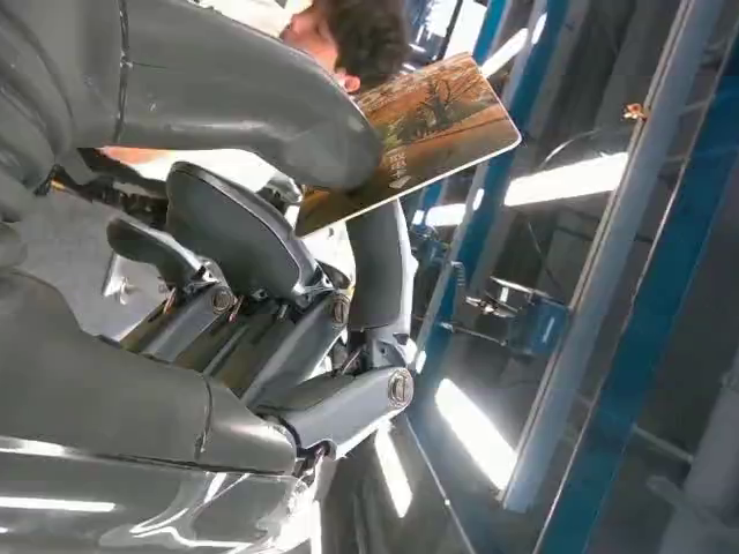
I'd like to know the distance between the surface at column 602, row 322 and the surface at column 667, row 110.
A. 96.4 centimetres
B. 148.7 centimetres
A
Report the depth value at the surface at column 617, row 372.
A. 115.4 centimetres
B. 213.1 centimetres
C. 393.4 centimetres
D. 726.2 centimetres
B
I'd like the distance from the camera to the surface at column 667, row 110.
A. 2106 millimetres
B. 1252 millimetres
A
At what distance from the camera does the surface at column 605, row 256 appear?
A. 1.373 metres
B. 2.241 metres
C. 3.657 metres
B
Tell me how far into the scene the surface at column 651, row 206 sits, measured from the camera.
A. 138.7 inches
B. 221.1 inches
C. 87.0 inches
C
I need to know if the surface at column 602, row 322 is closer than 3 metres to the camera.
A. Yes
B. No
A
